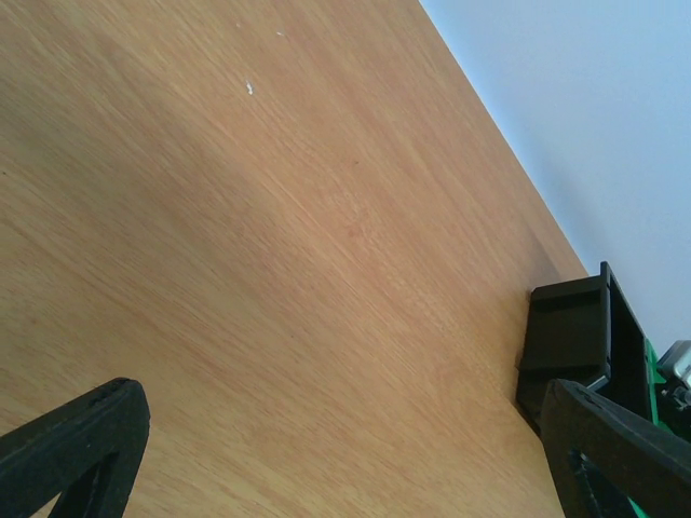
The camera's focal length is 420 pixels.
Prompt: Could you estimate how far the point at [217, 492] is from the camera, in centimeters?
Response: Approx. 18.0 cm

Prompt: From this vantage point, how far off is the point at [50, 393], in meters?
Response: Approx. 0.148 m

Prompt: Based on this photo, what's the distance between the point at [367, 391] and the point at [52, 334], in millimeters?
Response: Approx. 169 mm

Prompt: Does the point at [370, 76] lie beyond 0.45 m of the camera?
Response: Nope

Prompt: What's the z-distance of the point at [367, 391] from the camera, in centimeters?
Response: Approx. 25.7 cm

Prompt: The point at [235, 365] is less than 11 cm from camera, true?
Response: Nope

